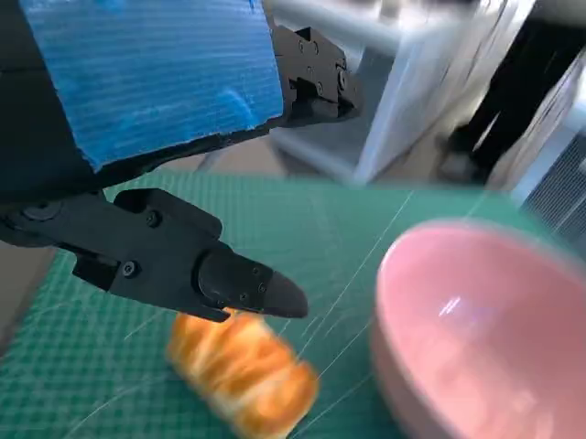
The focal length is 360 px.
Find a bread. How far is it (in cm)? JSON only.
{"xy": [240, 374], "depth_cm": 23.4}
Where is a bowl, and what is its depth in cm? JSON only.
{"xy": [486, 329], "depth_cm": 31.3}
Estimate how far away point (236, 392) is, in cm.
22.9
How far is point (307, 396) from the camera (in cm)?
24.3
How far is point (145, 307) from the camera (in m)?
0.294
